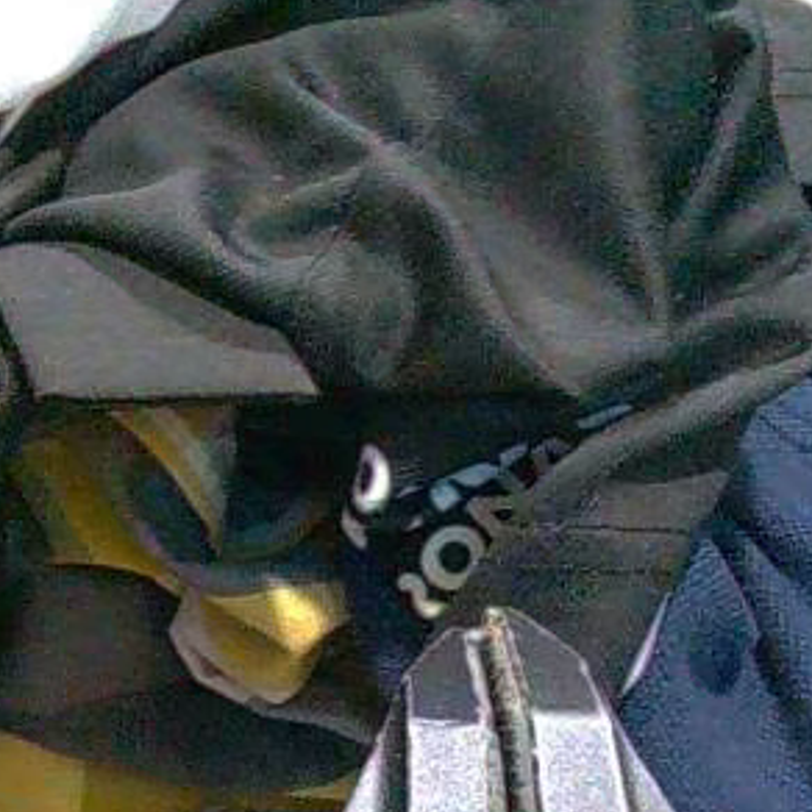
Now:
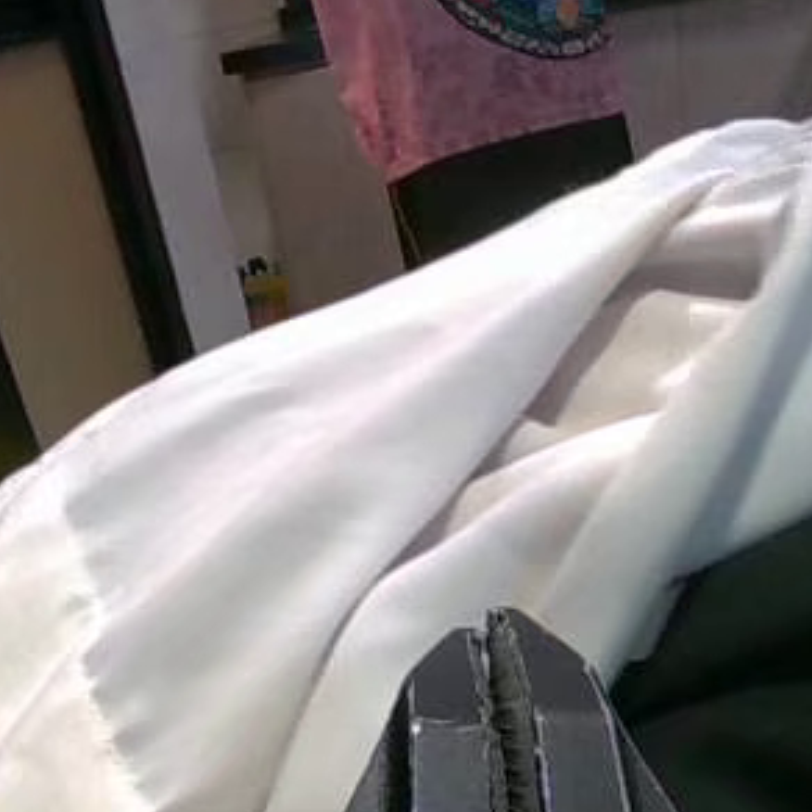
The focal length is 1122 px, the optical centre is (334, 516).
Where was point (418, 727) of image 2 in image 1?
on the gripper
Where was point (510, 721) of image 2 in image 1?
on the gripper
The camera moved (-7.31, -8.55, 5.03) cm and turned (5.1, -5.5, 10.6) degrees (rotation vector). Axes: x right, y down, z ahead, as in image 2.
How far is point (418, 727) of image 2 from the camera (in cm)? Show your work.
In image 1: it moves with the camera, so can't triangulate
Estimated depth ≈ 8.5 cm
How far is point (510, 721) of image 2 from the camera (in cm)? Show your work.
In image 1: it moves with the camera, so can't triangulate
Estimated depth ≈ 8.7 cm
